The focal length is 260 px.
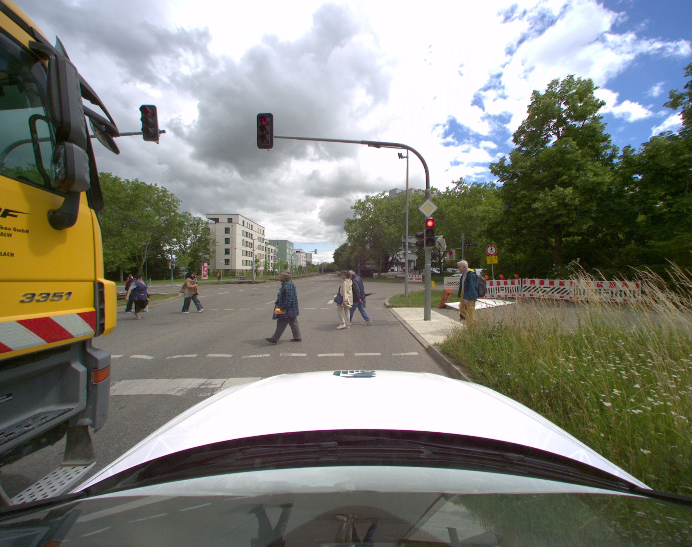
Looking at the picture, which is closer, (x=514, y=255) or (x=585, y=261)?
(x=585, y=261)

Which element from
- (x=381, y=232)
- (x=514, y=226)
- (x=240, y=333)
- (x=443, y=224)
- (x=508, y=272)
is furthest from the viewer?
(x=381, y=232)

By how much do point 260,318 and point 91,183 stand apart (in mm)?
7991

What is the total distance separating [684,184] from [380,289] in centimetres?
1648

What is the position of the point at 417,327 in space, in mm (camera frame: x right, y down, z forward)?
(1778, 1454, 6881)

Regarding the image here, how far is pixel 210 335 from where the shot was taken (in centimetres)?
652

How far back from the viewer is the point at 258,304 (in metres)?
12.6

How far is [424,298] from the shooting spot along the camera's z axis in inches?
532

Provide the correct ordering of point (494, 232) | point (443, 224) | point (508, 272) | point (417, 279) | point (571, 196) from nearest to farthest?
point (571, 196)
point (494, 232)
point (508, 272)
point (443, 224)
point (417, 279)

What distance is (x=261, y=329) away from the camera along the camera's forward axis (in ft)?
23.6

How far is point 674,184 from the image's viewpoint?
11.3 meters

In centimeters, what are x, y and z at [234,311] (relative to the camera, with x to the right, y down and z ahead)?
(-475, 158, 1057)

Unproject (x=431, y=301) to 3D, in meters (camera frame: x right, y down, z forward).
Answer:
(3.77, 1.36, 12.11)

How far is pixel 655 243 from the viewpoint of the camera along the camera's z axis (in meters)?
10.4

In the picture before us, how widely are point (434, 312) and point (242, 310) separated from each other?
7.58 metres

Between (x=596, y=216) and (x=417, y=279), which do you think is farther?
(x=417, y=279)

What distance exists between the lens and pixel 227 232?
71.6m

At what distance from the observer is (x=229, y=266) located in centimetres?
7147

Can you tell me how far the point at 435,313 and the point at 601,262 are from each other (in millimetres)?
11784

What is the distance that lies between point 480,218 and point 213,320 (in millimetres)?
18479

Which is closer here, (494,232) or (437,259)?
(494,232)

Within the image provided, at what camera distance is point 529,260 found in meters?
17.1

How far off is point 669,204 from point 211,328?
19812 millimetres
